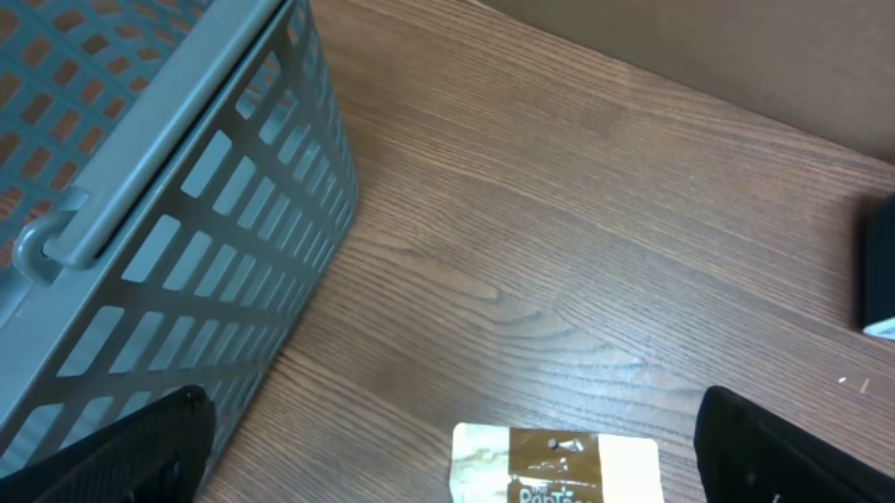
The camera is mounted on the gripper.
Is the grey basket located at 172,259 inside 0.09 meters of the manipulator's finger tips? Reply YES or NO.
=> NO.
